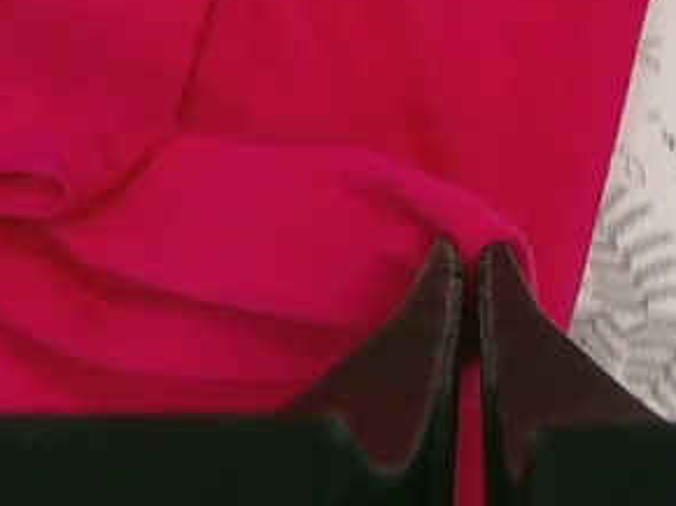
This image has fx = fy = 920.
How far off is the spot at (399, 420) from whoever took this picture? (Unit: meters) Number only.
0.079

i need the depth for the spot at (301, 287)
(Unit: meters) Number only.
0.197

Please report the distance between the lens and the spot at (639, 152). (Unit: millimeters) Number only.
242

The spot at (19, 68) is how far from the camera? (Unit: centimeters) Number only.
24.4

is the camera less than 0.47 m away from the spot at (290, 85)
yes

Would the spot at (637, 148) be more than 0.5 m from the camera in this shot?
no

